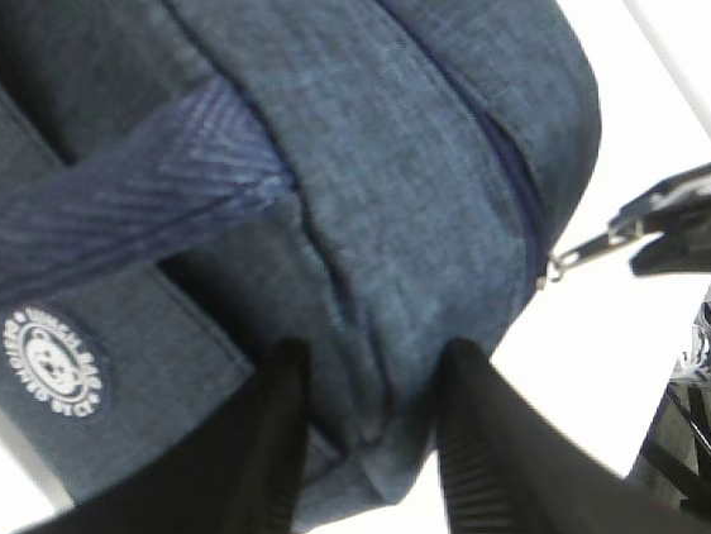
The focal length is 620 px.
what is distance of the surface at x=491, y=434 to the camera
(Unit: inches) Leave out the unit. 3
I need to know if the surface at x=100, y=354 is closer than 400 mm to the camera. yes
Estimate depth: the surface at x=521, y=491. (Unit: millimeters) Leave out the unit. 71
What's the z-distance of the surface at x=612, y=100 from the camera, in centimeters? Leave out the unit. 52
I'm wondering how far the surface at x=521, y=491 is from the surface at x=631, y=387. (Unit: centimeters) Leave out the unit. 41
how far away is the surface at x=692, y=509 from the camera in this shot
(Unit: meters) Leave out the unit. 1.26
